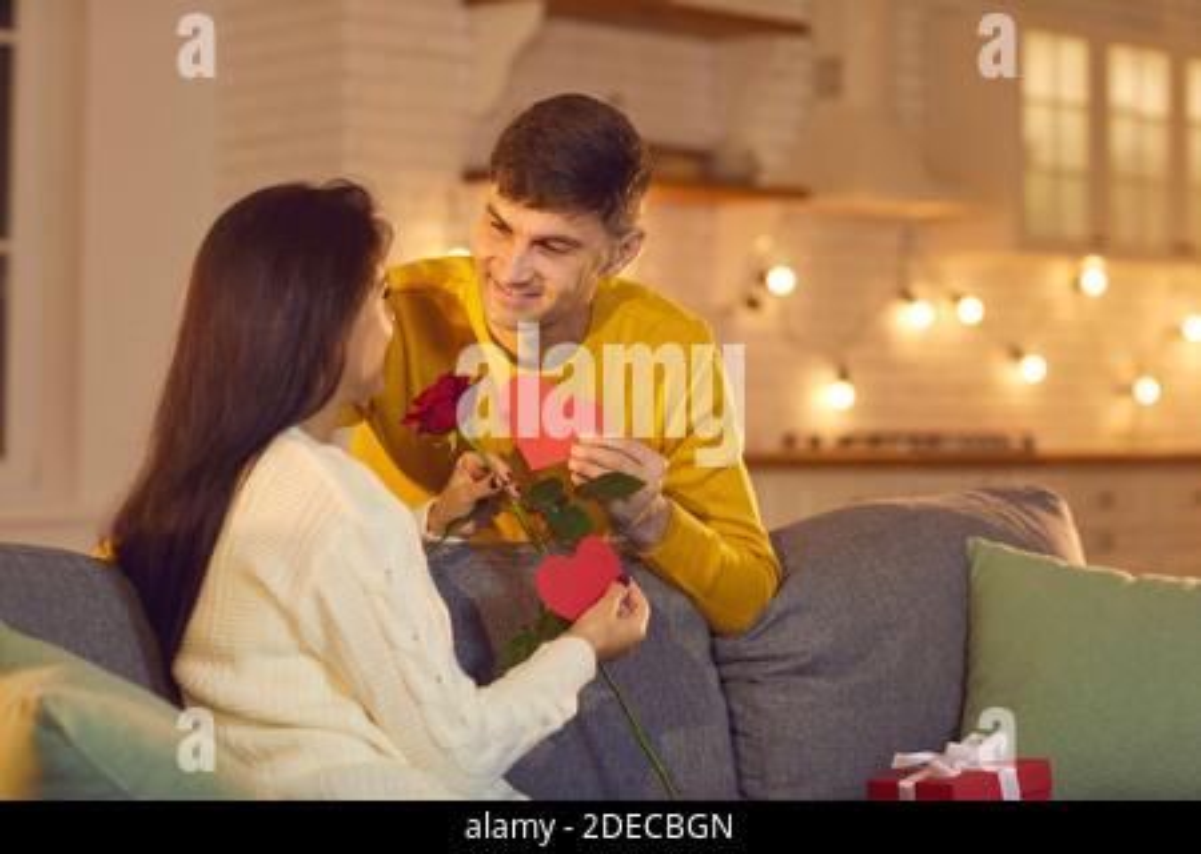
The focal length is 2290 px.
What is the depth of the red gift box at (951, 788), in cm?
260.5
